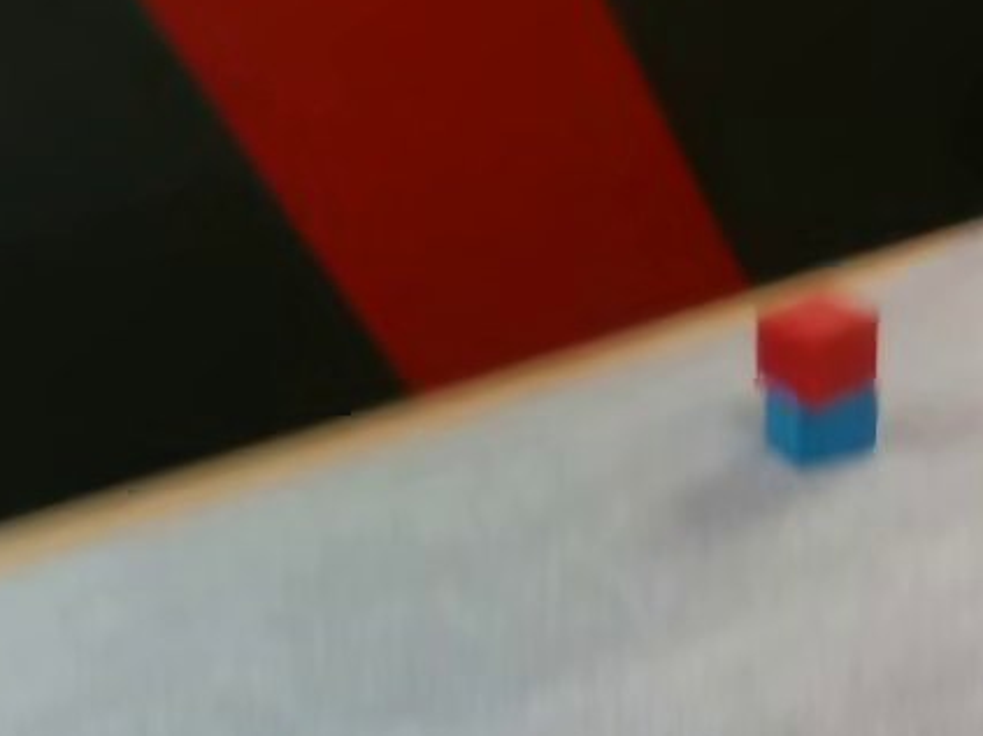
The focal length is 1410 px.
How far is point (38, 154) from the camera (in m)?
1.01
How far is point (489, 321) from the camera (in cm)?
118.2
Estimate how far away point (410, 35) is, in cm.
104.5
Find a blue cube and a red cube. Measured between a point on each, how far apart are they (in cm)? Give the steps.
Blue cube: pixel (812, 435), depth ~ 69.0 cm
Red cube: pixel (816, 342), depth ~ 66.1 cm
Difference across the image ~ 4.2 cm
Depth difference = 69.0 - 66.1 = 2.9 cm
Distance = sqrt(difference across the image**2 + depth difference**2) = sqrt(4.2**2 + 2.9**2) = 5.1 cm
